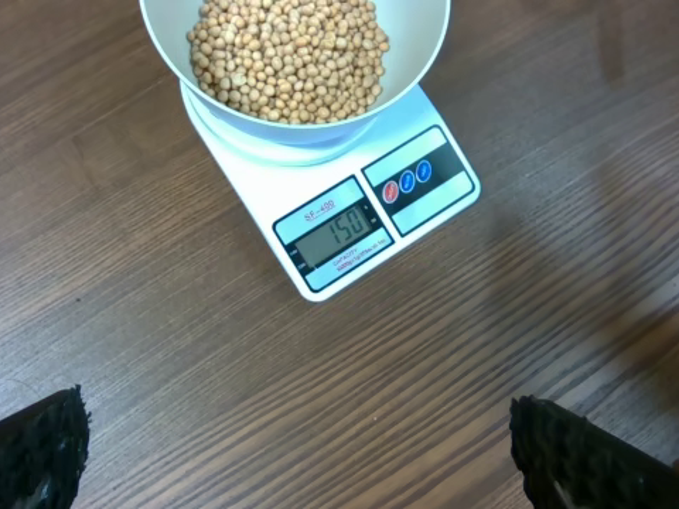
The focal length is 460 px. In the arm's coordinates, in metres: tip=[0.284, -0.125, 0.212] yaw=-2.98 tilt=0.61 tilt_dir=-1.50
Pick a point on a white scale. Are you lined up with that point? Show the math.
White scale: at (345, 198)
Going straight down, the gripper lands at: (287, 353)
Offset right in the picture ≈ 0.036 m
Offset up in the picture ≈ 0.106 m
Picture right, in the arm's axes = (cos(yaw), sin(yaw)) = (cos(-2.98), sin(-2.98)) = (-0.987, -0.161)
Picture up, in the arm's axes = (-sin(yaw), cos(yaw)) = (0.161, -0.987)
Move = offset right × picture right + offset up × picture up = 0.036 × (-0.987, -0.161) + 0.106 × (0.161, -0.987) = (-0.018, -0.110) m
Goal = tip + move = (0.284, -0.125) + (-0.018, -0.110) = (0.266, -0.235) m
Distance to move = √((-0.018)² + (-0.110)²) = 0.111 m
Lined up (within 0.02 m)? 0.111 ≥ 0.02, so no
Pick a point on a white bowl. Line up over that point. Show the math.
White bowl: at (412, 20)
Going straight down, the gripper lands at: (287, 353)
Offset right in the picture ≈ 0.070 m
Offset up in the picture ≈ 0.204 m
Picture right, in the arm's axes = (cos(yaw), sin(yaw)) = (cos(-2.98), sin(-2.98)) = (-0.987, -0.161)
Picture up, in the arm's axes = (-sin(yaw), cos(yaw)) = (0.161, -0.987)
Move = offset right × picture right + offset up × picture up = 0.070 × (-0.987, -0.161) + 0.204 × (0.161, -0.987) = (-0.036, -0.213) m
Goal = tip + move = (0.284, -0.125) + (-0.036, -0.213) = (0.248, -0.338) m
Distance to move = √((-0.036)² + (-0.213)²) = 0.216 m
Lined up to begin with (within 0.02 m)? 0.216 ≥ 0.02, so no
